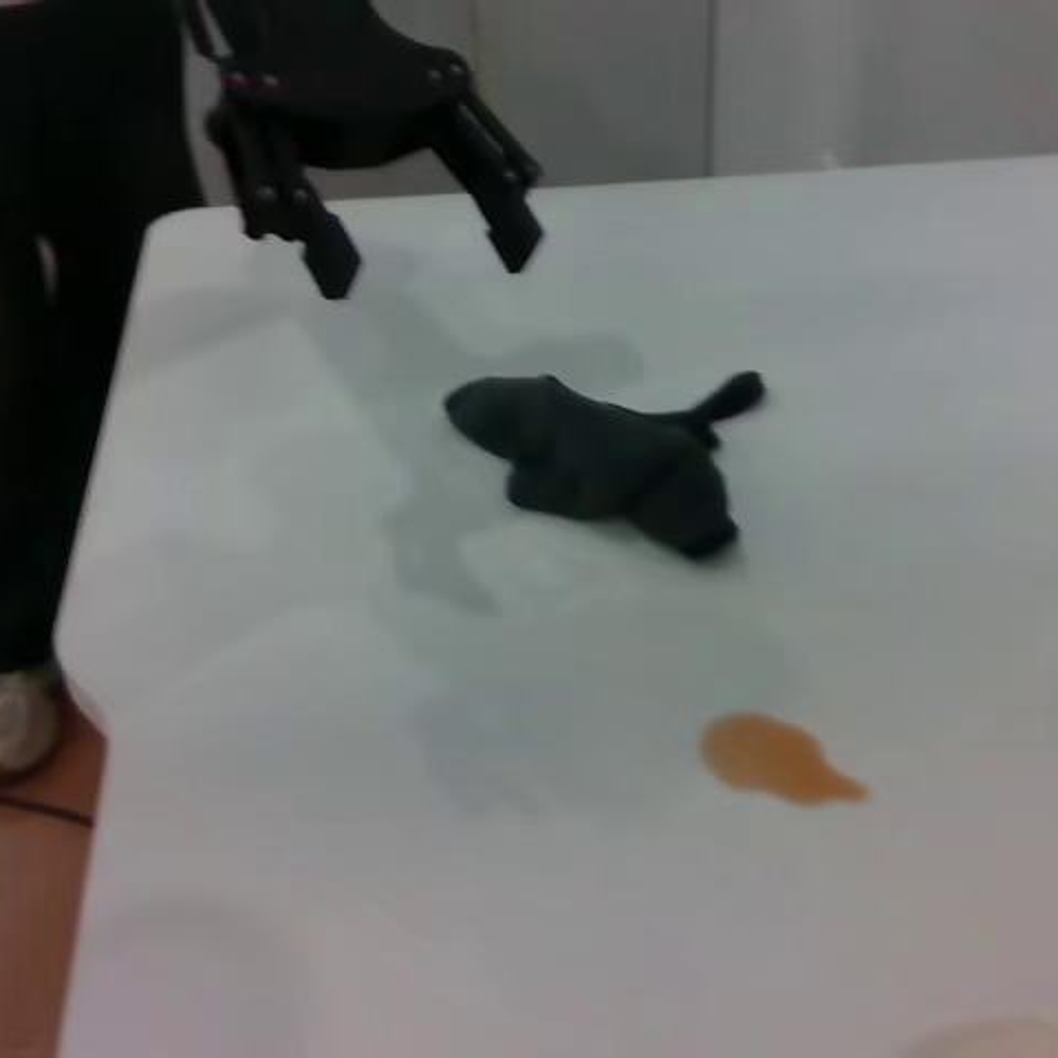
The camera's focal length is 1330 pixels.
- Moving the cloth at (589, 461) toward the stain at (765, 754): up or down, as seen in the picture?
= down
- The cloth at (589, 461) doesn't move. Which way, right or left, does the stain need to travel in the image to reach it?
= left
